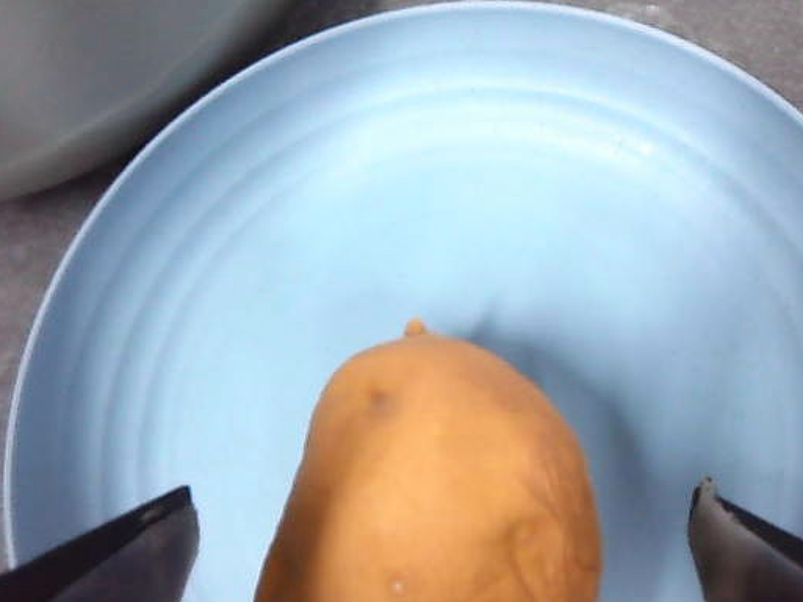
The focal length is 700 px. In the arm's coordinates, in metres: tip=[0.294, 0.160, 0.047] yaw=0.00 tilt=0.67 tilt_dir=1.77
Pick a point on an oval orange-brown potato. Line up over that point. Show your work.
Oval orange-brown potato: at (434, 515)
Spot straight below the gripper: (445, 506)
Offset right in the image ~ 0.002 m
Offset up in the image ~ -0.004 m
Image right, in the arm's axes = (cos(yaw), sin(yaw)) = (cos(0.00), sin(0.00)) = (1.000, 0.000)
Image up, in the arm's axes = (-sin(yaw), cos(yaw)) = (0.000, 1.000)
Move = offset right * image right + offset up * image up = 0.002 * (1.000, 0.000) + (-0.004) * (0.000, 1.000) = (0.002, -0.004) m
Target = tip + move = (0.294, 0.160) + (0.002, -0.004) = (0.296, 0.156) m
Distance to move = sqrt(0.002**2 + (-0.004)**2) = 0.004 m
Lined up before the move (within 0.02 m)? 0.004 < 0.02, so yes
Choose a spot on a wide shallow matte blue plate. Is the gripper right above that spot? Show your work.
Wide shallow matte blue plate: at (450, 185)
Spot straight below the gripper: (445, 506)
Offset right in the image ~ -0.003 m
Offset up in the image ~ 0.085 m
Image right, in the arm's axes = (cos(yaw), sin(yaw)) = (cos(0.00), sin(0.00)) = (1.000, 0.000)
Image up, in the arm's axes = (-sin(yaw), cos(yaw)) = (0.000, 1.000)
Move = offset right * image right + offset up * image up = -0.003 * (1.000, 0.000) + 0.085 * (0.000, 1.000) = (-0.003, 0.085) m
Target = tip + move = (0.294, 0.160) + (-0.003, 0.085) = (0.291, 0.245) m
Distance to move = sqrt((-0.003)**2 + 0.085**2) = 0.085 m
Lined up (within 0.02 m)? 0.085 >= 0.02, so no
